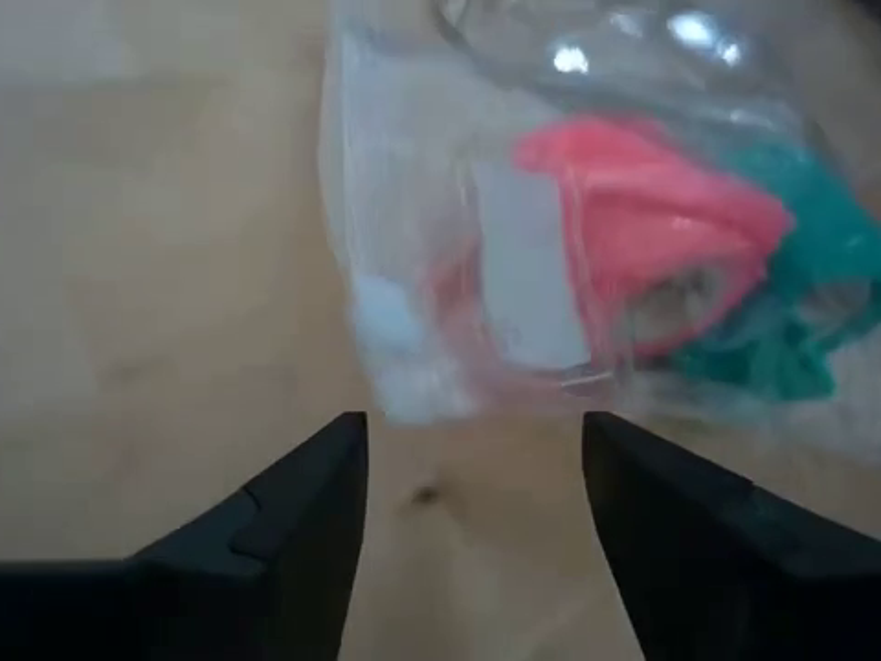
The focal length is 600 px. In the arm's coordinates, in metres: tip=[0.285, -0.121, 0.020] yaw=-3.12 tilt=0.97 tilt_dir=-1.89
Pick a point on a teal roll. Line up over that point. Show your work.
Teal roll: at (819, 276)
Where the gripper would land: (413, 478)
Error right in the image ≈ 0.087 m
Error up in the image ≈ 0.047 m
Image right, in the arm's axes = (cos(yaw), sin(yaw)) = (cos(-3.12), sin(-3.12)) = (-1.000, -0.022)
Image up, in the arm's axes = (-sin(yaw), cos(yaw)) = (0.022, -1.000)
Move = error right · image right + error up · image up = 0.087 · (-1.000, -0.022) + 0.047 · (0.022, -1.000) = (-0.086, -0.049) m
Target = tip + move = (0.285, -0.121) + (-0.086, -0.049) = (0.199, -0.170) m
Length of the move = √((-0.086)² + (-0.049)²) = 0.099 m
Lined up before the move (within 0.02 m)? 0.099 ≥ 0.02, so no
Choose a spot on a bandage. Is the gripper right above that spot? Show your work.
Bandage: at (635, 204)
Where the gripper would land: (413, 478)
Error right in the image ≈ 0.041 m
Error up in the image ≈ 0.062 m
Image right, in the arm's axes = (cos(yaw), sin(yaw)) = (cos(-3.12), sin(-3.12)) = (-1.000, -0.022)
Image up, in the arm's axes = (-sin(yaw), cos(yaw)) = (0.022, -1.000)
Move = error right · image right + error up · image up = 0.041 · (-1.000, -0.022) + 0.062 · (0.022, -1.000) = (-0.040, -0.063) m
Target = tip + move = (0.285, -0.121) + (-0.040, -0.063) = (0.245, -0.184) m
Length of the move = √((-0.040)² + (-0.063)²) = 0.075 m
Lined up (within 0.02 m)? 0.075 ≥ 0.02, so no
